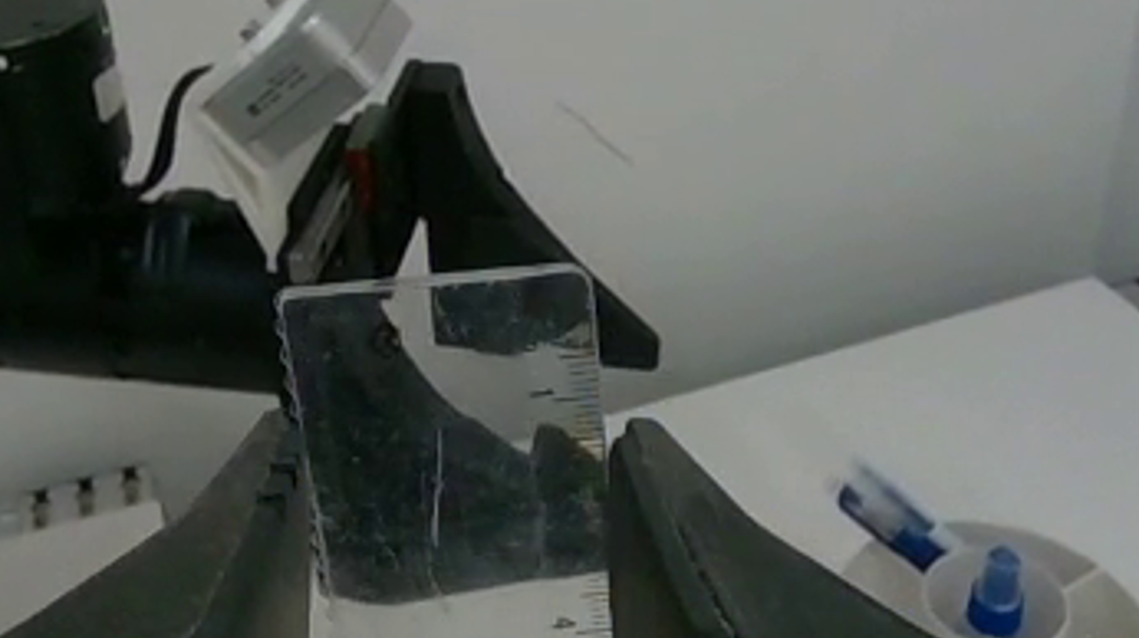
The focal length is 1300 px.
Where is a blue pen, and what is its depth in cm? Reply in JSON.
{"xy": [874, 501], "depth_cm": 62.0}
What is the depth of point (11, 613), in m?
0.779
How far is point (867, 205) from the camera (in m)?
0.985
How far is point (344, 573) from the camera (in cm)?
14.5
